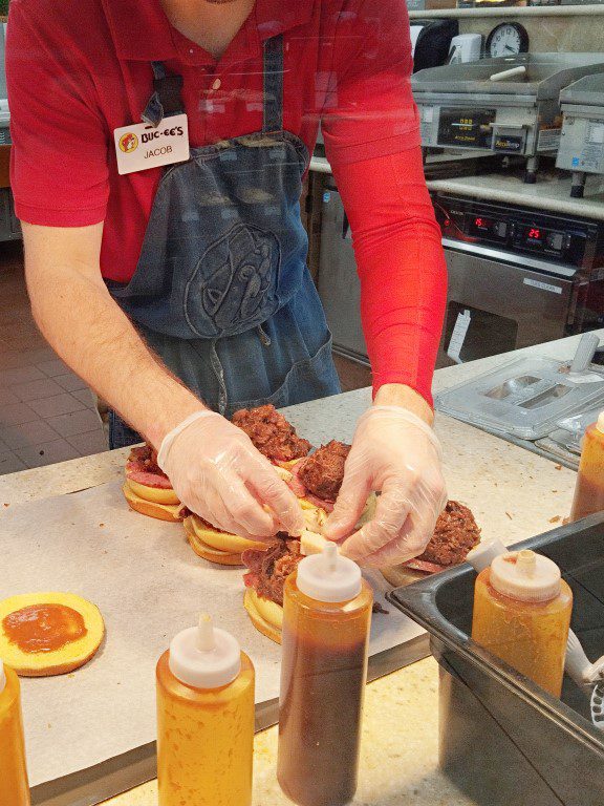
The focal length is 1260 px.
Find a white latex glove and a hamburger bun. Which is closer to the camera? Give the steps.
White latex glove: pixel (400, 484), depth ≈ 118.6 cm
Hamburger bun: pixel (217, 543), depth ≈ 131.2 cm
Compare the depths: 118.6 < 131.2
Answer: white latex glove
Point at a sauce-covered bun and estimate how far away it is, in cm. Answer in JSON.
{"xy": [270, 582], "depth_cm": 121.3}
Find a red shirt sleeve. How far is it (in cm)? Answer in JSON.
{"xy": [397, 266], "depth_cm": 141.7}
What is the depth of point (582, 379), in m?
1.723
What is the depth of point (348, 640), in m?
0.970
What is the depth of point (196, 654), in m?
0.913
